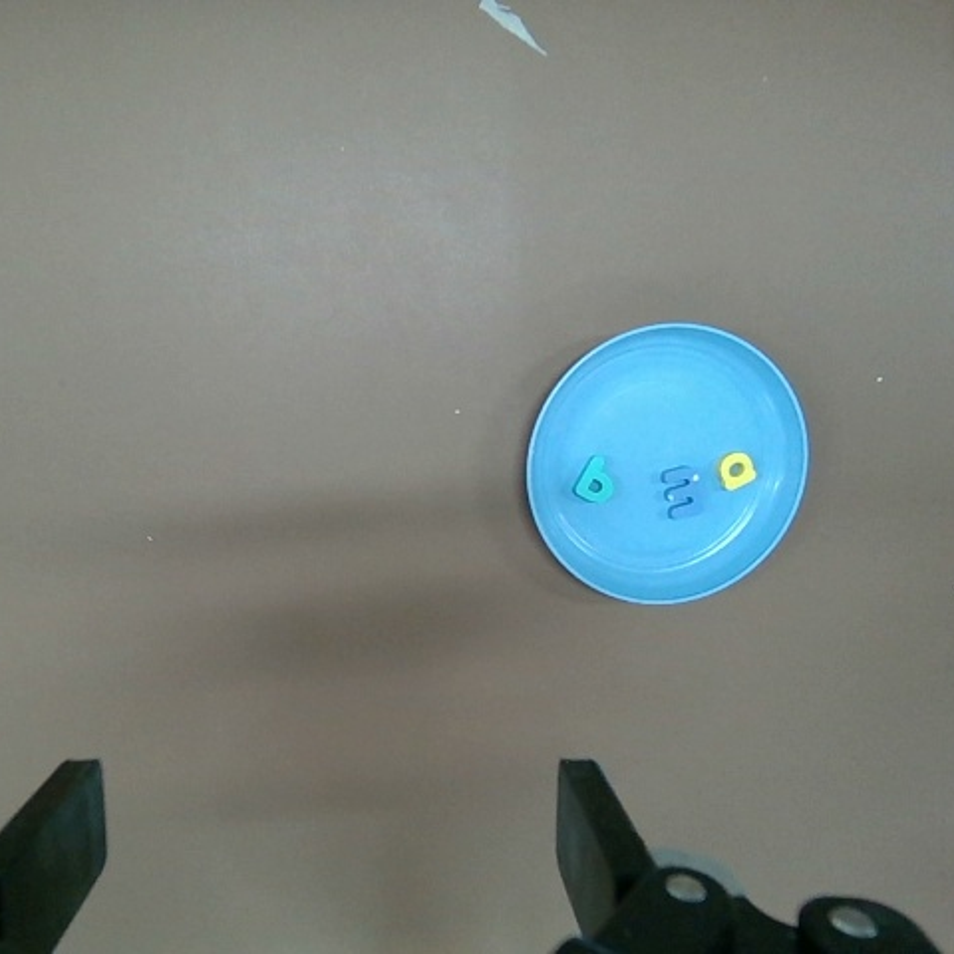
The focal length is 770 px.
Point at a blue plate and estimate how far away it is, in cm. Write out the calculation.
Location: (668, 442)
Opposite edges: (527, 464), (807, 464)
Size in the image = 807 - 527 = 280 px
True size ≈ 19.5 cm
Depth = focal length · true size / size in the image = 770 · 19.5 / 280 = 53.6 cm
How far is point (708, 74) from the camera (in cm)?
51.0
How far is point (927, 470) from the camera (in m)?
0.561
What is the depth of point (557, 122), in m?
0.512
